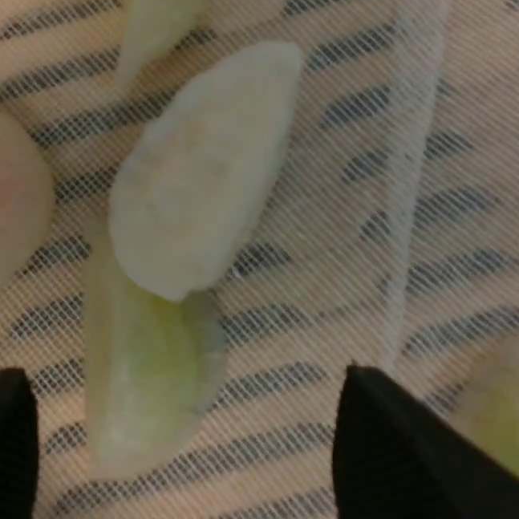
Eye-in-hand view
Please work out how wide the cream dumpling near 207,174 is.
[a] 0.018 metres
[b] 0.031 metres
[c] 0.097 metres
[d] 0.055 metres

b

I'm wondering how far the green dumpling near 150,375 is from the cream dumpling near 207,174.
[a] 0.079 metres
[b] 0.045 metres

b

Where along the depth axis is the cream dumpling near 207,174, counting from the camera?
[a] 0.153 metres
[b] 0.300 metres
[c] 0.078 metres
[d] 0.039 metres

a

